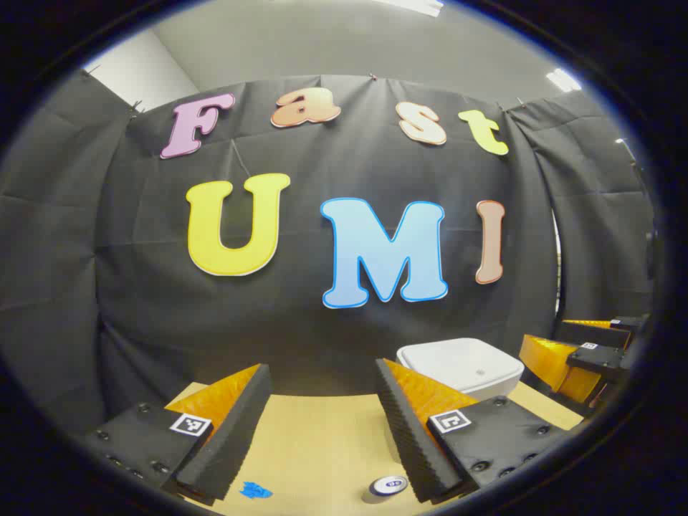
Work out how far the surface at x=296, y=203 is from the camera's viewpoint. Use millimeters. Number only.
651
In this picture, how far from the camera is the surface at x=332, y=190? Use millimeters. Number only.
667
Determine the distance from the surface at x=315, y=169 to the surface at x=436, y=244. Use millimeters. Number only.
460
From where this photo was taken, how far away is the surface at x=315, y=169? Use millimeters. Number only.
668
